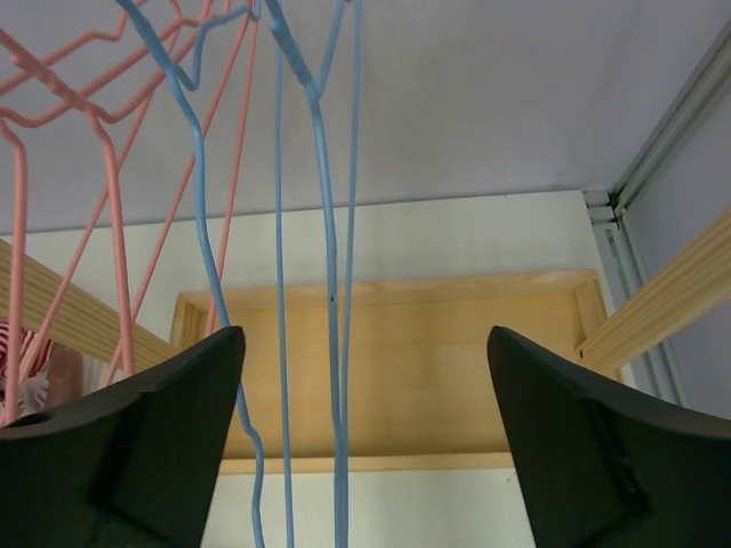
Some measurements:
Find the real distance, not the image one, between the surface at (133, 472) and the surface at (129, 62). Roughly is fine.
51 centimeters
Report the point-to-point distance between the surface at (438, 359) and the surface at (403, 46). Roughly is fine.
38 centimeters
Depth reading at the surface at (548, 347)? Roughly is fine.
59 centimeters
